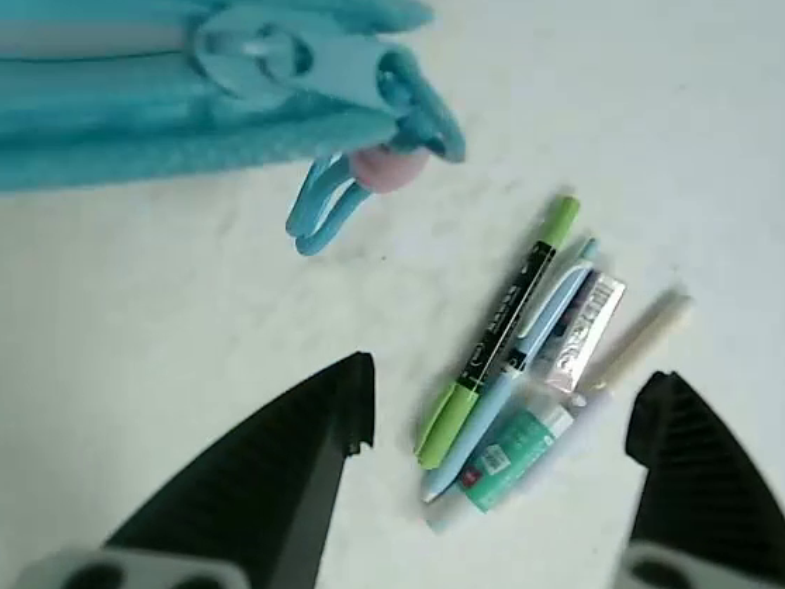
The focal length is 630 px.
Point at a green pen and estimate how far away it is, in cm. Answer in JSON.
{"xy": [456, 402], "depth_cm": 28.6}
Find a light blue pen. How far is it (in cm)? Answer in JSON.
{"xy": [546, 316], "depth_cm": 29.6}
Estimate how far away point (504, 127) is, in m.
0.288
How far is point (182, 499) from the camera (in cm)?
9.0
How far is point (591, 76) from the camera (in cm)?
29.8
